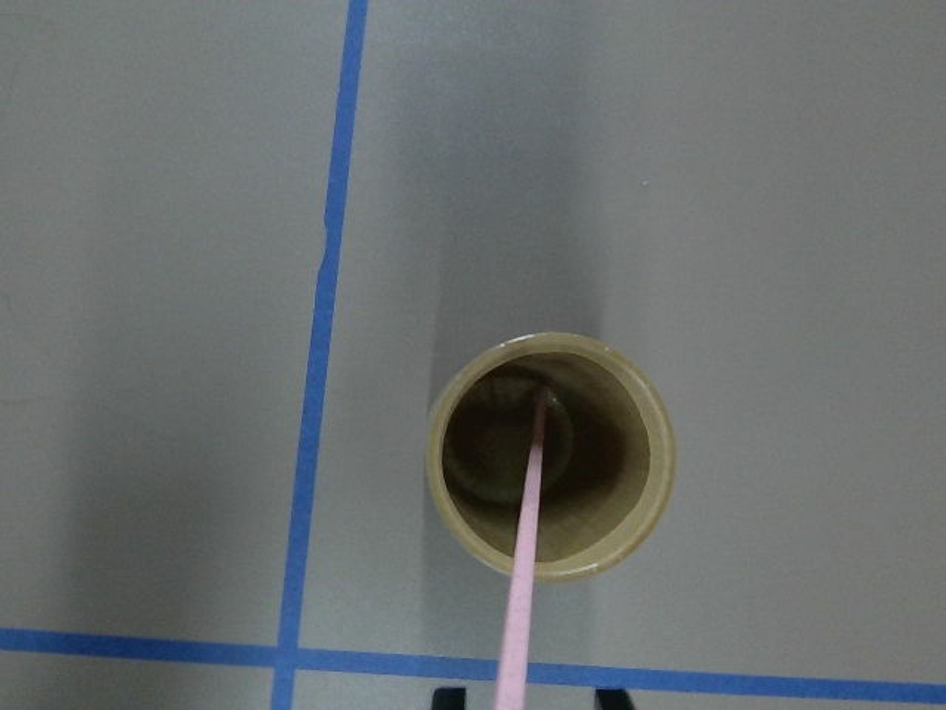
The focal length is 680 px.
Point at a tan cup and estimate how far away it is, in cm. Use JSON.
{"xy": [636, 454], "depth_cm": 24.3}
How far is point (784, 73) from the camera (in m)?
0.375
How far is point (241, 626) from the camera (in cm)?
33.3
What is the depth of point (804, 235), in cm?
36.8
